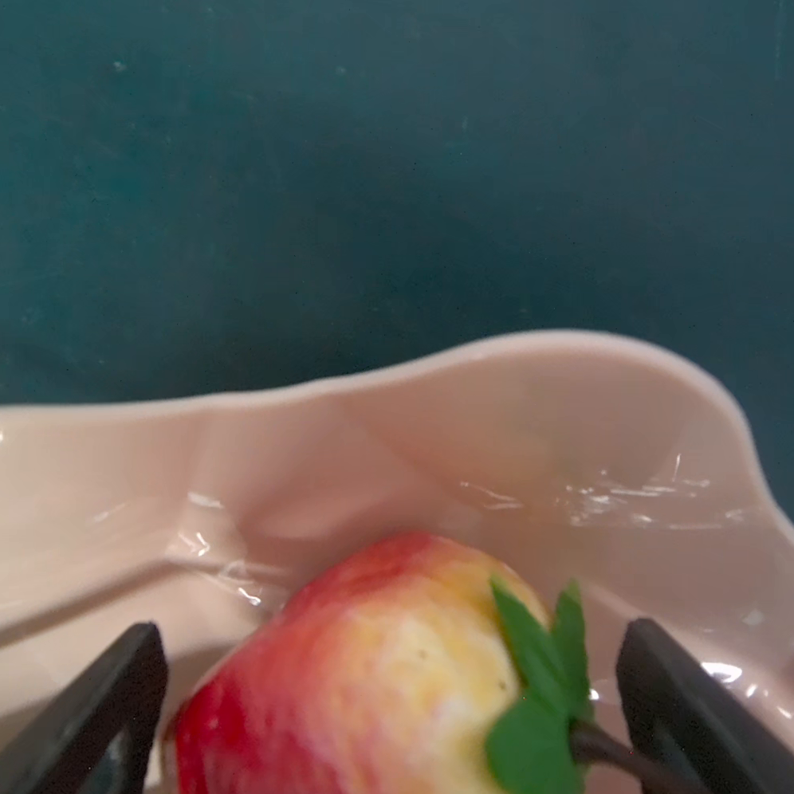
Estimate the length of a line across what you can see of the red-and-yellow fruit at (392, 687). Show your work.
True size: about 5.0 cm
Edges: (198, 687), (520, 687)
Size in the image = 520 - 198 = 322 px
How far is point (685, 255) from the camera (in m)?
0.132
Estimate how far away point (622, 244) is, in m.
0.132
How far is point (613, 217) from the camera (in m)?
0.131
